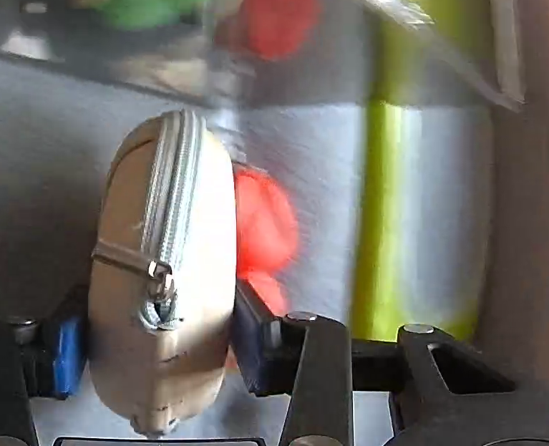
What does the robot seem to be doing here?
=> Gripping and moving a small case
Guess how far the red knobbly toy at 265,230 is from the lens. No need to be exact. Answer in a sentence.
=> I'd say 20 centimeters.
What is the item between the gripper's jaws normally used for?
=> Holding small belongings
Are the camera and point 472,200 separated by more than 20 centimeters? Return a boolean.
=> true
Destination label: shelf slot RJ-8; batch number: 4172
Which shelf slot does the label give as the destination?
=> The label gives shelf slot RJ-8.
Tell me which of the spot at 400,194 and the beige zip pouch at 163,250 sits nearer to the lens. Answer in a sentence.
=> The beige zip pouch is closer.
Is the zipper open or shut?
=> Shut
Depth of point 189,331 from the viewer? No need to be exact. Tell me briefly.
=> Roughly 11 centimeters from the viewpoint.
